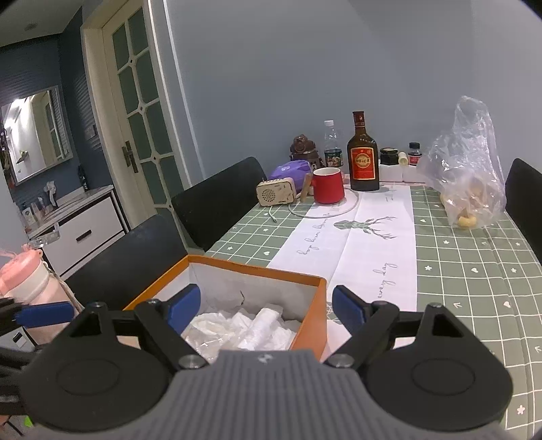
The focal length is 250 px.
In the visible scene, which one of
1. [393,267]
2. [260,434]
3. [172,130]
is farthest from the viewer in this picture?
[172,130]

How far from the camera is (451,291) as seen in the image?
32.6 centimetres

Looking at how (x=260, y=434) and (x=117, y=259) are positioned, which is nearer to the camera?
(x=260, y=434)

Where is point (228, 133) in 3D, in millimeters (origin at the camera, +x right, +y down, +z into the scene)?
(-170, -412, 1056)

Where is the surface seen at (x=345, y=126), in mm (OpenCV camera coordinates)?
(281, -364, 833)

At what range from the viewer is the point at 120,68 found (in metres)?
1.268

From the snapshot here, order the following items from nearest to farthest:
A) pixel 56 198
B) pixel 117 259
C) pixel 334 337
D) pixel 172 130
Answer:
pixel 334 337 < pixel 117 259 < pixel 172 130 < pixel 56 198

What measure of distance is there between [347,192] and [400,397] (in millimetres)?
766

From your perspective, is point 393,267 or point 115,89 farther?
point 115,89

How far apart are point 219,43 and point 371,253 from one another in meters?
1.001

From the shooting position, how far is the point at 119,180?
1.603 m

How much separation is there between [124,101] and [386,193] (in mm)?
1715

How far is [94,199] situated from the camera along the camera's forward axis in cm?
149.3

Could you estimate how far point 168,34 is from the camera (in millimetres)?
892

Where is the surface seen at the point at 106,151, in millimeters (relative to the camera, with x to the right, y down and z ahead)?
(-1147, -540, 1483)

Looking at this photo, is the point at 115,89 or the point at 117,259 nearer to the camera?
the point at 117,259

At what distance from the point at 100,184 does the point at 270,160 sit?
1539 millimetres

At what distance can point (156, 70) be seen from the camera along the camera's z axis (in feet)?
3.331

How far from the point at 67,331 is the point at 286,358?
0.225 feet

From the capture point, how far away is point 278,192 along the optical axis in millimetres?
749

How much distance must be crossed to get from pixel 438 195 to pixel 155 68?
1347 mm

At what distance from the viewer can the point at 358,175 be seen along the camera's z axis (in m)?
0.731

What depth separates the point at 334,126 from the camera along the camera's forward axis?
78.3cm
